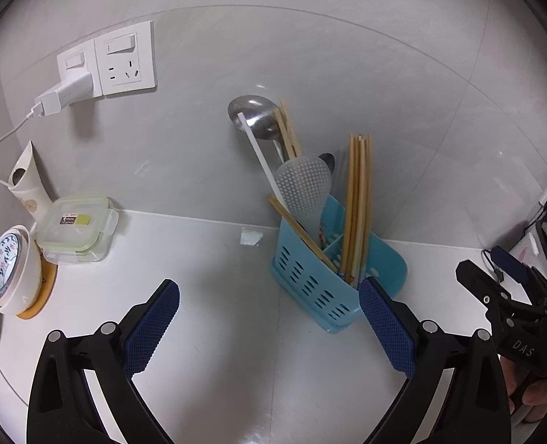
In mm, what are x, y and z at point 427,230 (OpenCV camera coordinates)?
(325, 18, 392)

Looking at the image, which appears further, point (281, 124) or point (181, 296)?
point (181, 296)

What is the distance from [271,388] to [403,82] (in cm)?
41.3

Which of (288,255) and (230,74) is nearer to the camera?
(230,74)

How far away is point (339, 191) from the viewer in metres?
0.331

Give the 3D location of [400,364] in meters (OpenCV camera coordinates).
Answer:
(0.049, 0.055, 0.063)

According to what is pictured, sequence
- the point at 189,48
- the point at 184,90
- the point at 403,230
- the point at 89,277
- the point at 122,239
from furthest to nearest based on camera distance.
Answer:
the point at 403,230, the point at 122,239, the point at 89,277, the point at 184,90, the point at 189,48

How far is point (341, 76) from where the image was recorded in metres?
0.198

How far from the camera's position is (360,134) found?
0.243 metres

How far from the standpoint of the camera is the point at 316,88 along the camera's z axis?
212 millimetres

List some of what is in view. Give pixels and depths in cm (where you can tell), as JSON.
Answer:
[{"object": "paper cup", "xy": [26, 186]}, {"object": "coaster", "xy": [48, 287]}, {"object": "steel ladle", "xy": [252, 115], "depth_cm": 19.3}, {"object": "plugged charger", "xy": [67, 93]}, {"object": "lidded food container", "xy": [75, 231], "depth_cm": 26.7}, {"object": "blue utensil holder", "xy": [337, 273]}]

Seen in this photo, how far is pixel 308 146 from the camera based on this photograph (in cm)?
27.2

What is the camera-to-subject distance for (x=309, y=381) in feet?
0.810

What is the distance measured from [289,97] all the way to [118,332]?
254 mm

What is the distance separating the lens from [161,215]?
389mm

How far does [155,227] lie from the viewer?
1.218 ft

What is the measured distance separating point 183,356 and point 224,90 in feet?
1.117

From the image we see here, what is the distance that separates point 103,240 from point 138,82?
0.252 metres
